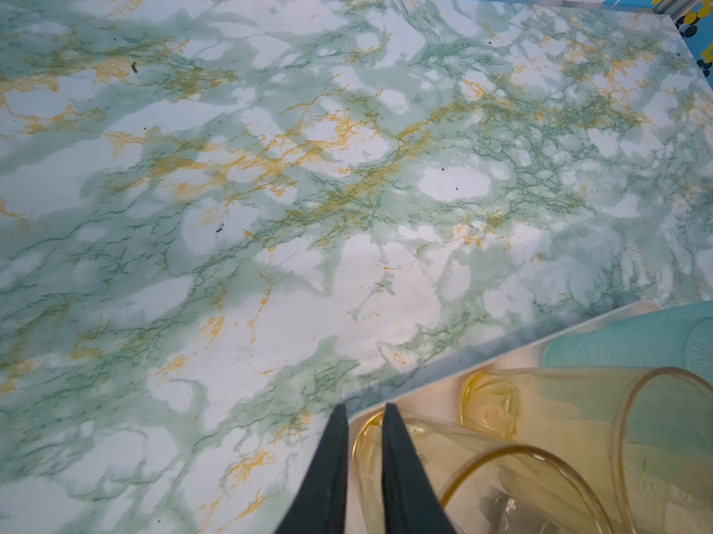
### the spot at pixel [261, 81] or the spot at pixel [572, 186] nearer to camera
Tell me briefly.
The closer one is the spot at pixel [261, 81].

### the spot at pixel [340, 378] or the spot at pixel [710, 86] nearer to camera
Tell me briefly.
The closer one is the spot at pixel [340, 378].

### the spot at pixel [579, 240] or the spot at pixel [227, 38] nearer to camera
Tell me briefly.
The closer one is the spot at pixel [227, 38].

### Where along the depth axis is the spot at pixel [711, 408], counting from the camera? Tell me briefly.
I'd say 0.147 m.

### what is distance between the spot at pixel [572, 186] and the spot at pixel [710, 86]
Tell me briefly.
I get 0.472 m.

